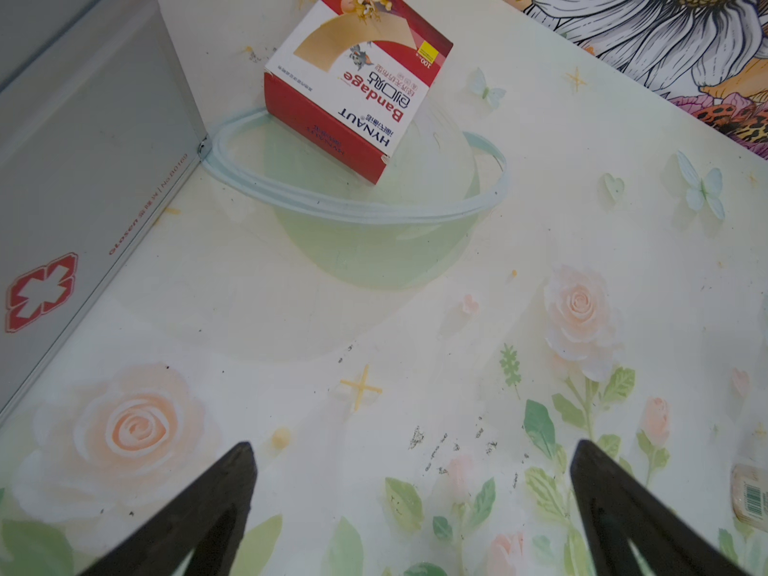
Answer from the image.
> Given the gripper's current pointing direction, how far ahead of the fingertips is the grey first-aid case at column 67, row 200? Tell me briefly.
That'd be 0.08 m.
> Compute the distance along the gripper's forward axis from the finger tips to the translucent bowl at column 496, row 190. Tell me briefly.
Looks like 0.28 m.
> Say whether the translucent bowl at column 496, row 190 is left of the gripper. (Y/N)
N.
> In the wrist-mounted camera's picture, how far above or below the tool's aim does the grey first-aid case at column 67, row 200 appear? Tell me briefly.
Moving 0.05 m up aligns it.
> Where's the grey first-aid case at column 67, row 200 relative to the claw, left or right? Tell me briefly.
Hmm, left.
